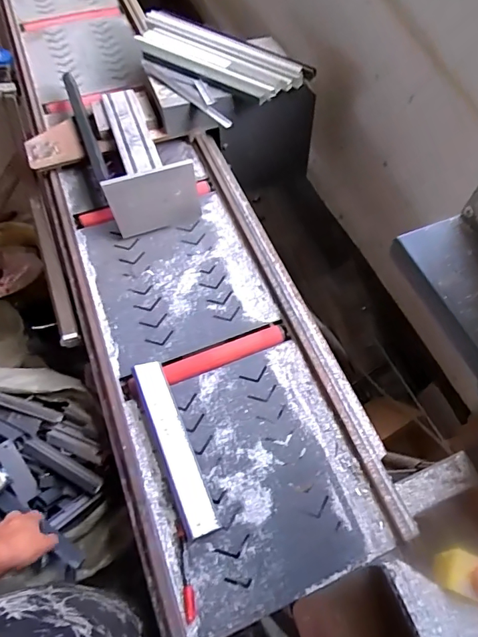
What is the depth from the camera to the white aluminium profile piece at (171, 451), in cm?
76.7
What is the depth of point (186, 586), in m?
0.669
